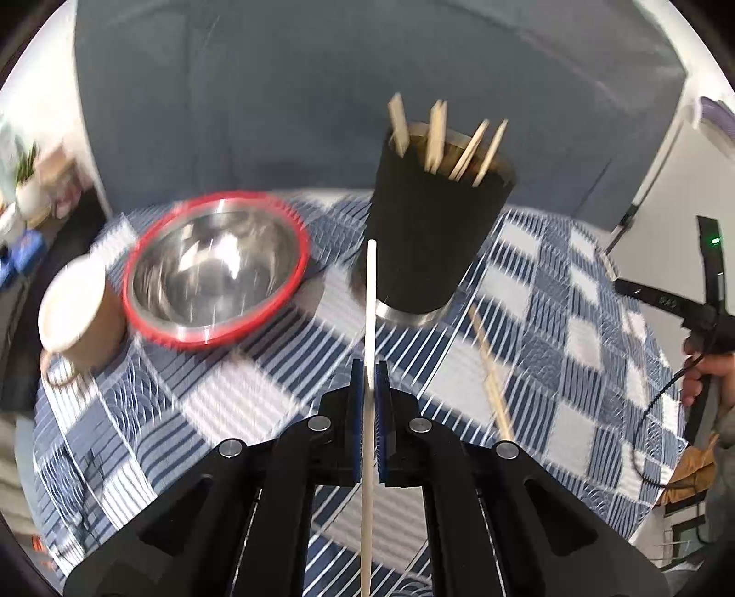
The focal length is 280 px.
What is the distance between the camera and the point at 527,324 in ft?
1.028

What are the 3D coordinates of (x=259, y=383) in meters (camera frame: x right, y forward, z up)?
(-0.090, 0.222, -0.072)

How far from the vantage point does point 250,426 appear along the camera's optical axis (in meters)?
0.198

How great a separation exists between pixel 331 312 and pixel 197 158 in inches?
10.97

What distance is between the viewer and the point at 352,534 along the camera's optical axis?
158 millimetres

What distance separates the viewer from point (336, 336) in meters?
0.261

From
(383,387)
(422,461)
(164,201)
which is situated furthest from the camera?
(164,201)

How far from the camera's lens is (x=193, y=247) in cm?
25.7

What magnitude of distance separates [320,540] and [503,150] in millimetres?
535

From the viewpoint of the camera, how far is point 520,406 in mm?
245

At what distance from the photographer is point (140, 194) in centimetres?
30.3

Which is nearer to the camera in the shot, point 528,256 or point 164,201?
point 164,201

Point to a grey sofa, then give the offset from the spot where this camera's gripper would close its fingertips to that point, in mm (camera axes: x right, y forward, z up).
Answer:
(321, 91), offset (-52, 135, 281)

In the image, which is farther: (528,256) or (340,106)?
(528,256)

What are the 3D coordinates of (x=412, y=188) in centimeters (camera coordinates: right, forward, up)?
(3.2, 17.9, 7.5)

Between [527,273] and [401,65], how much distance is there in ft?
1.105

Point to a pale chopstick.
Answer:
(371,294)

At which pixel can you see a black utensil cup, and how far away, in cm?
[426,239], 20.2 cm

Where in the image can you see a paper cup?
(78, 311)

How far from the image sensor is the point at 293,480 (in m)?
0.055

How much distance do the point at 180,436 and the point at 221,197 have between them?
24.3cm
